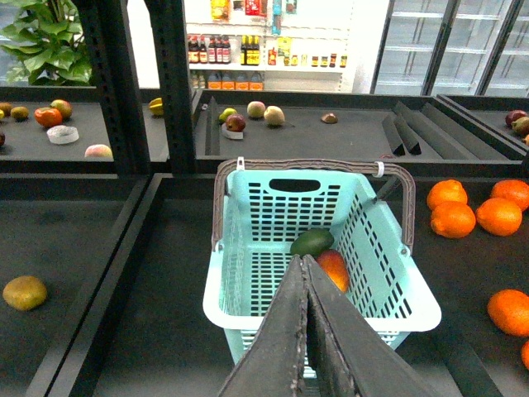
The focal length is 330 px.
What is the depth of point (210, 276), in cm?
43.4
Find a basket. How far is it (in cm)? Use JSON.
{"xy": [249, 215], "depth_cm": 71.9}
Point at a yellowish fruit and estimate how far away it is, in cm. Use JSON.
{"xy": [25, 292], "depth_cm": 58.6}
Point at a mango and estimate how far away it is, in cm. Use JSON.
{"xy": [333, 269], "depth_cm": 63.2}
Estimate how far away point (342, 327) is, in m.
0.070
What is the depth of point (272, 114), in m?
1.418
